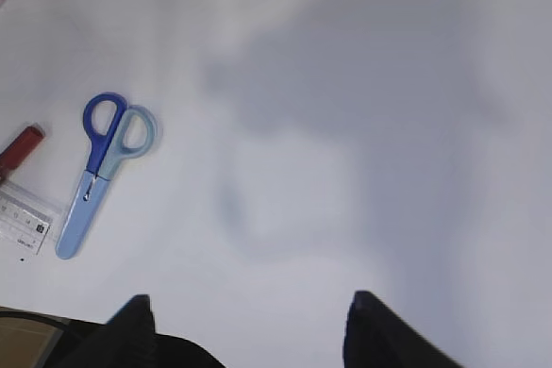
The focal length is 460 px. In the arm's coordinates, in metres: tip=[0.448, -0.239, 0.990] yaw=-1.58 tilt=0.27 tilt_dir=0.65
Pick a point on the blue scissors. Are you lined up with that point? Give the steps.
Blue scissors: at (108, 148)
Spot straight below the gripper: (290, 185)
Error right in the image: about -0.125 m
Error up in the image: about 0.023 m
Image right, in the arm's axes = (cos(yaw), sin(yaw)) = (cos(-1.58), sin(-1.58)) = (-0.009, -1.000)
Image up, in the arm's axes = (-sin(yaw), cos(yaw)) = (1.000, -0.009)
Move = error right * image right + error up * image up = -0.125 * (-0.009, -1.000) + 0.023 * (1.000, -0.009) = (0.024, 0.125) m
New position = tip + move = (0.448, -0.239) + (0.024, 0.125) = (0.472, -0.114) m
Distance to move = sqrt(0.024^2 + 0.125^2) = 0.127 m
Lined up (within 0.02 m)? 0.127 >= 0.02, so no
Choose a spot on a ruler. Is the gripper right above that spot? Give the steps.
Ruler: at (6, 214)
Spot straight below the gripper: (290, 185)
Error right in the image: about -0.209 m
Error up in the image: about -0.027 m
Image right, in the arm's axes = (cos(yaw), sin(yaw)) = (cos(-1.58), sin(-1.58)) = (-0.009, -1.000)
Image up, in the arm's axes = (-sin(yaw), cos(yaw)) = (1.000, -0.009)
Move = error right * image right + error up * image up = -0.209 * (-0.009, -1.000) + (-0.027) * (1.000, -0.009) = (-0.025, 0.209) m
New position = tip + move = (0.448, -0.239) + (-0.025, 0.209) = (0.423, -0.030) m
Distance to move = sqrt((-0.025)^2 + 0.209^2) = 0.210 m
Lined up (within 0.02 m)? 0.210 >= 0.02, so no
